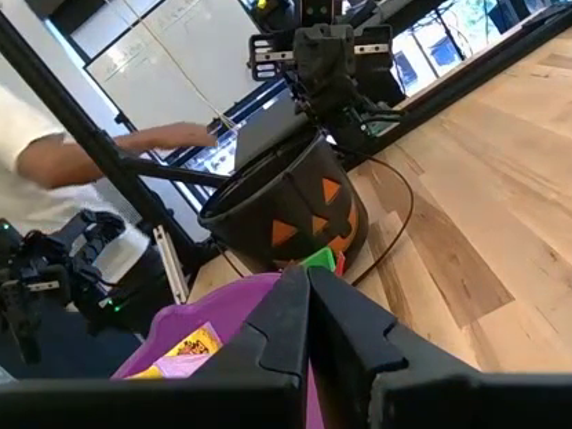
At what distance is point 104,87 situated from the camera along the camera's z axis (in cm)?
323.5

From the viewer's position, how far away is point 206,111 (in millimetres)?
3291

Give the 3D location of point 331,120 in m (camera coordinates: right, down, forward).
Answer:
(0.073, -0.153, 0.731)

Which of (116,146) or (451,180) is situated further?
(116,146)

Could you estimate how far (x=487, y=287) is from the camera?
0.348 metres

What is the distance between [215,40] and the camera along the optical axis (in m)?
3.143

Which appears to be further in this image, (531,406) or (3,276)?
(3,276)

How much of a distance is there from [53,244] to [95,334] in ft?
0.692

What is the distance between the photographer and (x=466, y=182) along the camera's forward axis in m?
0.491

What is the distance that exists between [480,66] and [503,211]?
0.410 meters

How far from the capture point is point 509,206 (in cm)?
41.1

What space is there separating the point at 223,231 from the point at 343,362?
387 millimetres

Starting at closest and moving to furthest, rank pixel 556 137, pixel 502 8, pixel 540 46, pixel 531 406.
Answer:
pixel 531 406, pixel 556 137, pixel 540 46, pixel 502 8

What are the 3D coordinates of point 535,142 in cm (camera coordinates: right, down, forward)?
(25.8, -7.4, 47.0)

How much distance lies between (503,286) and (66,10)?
3.768 m

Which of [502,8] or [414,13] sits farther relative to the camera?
[502,8]

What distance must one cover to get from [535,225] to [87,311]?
2.659ft

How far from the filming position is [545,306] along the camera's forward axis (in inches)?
11.84

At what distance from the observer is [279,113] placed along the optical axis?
1.236m

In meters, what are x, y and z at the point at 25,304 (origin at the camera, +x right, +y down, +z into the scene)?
(-0.423, 0.145, 0.709)

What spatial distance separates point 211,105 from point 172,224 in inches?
103.93

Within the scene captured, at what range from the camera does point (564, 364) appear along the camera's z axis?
26.1cm

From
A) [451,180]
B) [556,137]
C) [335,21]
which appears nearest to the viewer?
[556,137]
